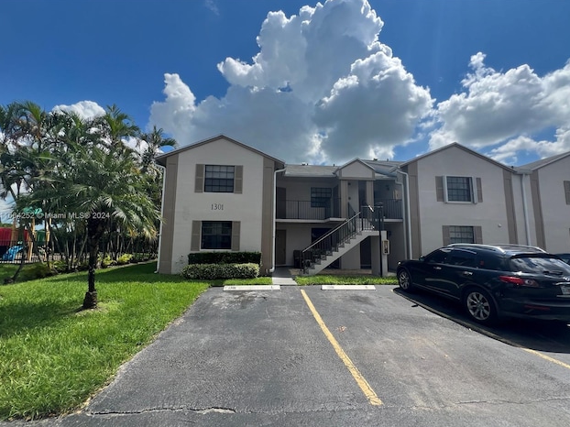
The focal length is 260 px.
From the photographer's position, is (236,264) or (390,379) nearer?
(390,379)

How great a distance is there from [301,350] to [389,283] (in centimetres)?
725

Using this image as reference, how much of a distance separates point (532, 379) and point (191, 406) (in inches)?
173

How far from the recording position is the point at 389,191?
16.6 meters

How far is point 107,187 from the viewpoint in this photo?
21.3ft

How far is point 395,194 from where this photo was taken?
51.9ft

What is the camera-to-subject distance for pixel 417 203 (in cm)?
1411

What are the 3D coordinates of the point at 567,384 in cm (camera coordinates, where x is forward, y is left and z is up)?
(334, -369, -223)

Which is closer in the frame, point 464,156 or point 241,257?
point 241,257

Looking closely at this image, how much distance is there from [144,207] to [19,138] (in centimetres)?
1171

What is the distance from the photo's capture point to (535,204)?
14510 mm

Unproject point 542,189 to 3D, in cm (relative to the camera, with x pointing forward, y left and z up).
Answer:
(1460, -1453, 136)

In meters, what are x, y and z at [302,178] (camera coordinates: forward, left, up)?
(16.46, -1.14, 2.22)

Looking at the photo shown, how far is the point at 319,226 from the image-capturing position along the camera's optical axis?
16560mm

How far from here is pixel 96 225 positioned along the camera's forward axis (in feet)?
21.4

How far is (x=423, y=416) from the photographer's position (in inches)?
105

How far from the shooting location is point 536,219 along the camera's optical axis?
14.4 meters

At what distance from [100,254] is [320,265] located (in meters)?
15.0

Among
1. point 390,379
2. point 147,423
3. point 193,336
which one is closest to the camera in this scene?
point 147,423

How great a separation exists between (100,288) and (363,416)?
9.24 m

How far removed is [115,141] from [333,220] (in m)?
14.0

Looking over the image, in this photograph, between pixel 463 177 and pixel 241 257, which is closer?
pixel 241 257

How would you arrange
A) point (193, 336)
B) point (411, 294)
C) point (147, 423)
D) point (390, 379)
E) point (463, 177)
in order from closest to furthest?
point (147, 423) < point (390, 379) < point (193, 336) < point (411, 294) < point (463, 177)
